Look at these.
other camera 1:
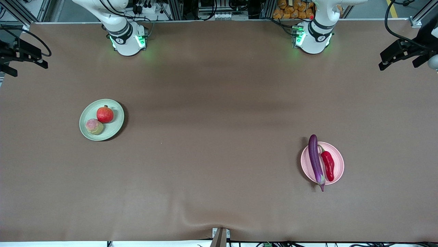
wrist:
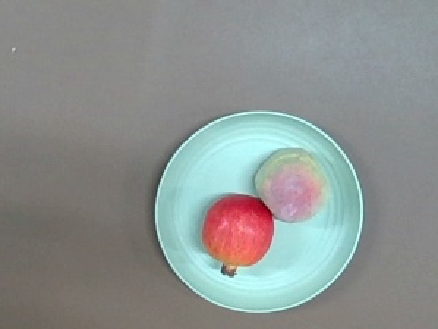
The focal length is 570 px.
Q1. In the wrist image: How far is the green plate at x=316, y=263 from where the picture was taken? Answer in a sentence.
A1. It's 64.4 cm away.

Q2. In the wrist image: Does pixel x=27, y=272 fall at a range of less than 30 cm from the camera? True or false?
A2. False

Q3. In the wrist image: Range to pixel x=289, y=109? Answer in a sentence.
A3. It's about 63.6 cm away.

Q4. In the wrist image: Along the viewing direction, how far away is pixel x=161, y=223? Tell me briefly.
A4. Close to 63.8 cm.

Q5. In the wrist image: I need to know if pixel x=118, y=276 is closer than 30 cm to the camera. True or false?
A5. False

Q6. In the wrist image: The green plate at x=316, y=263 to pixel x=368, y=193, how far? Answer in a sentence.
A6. The distance is about 9.7 cm.

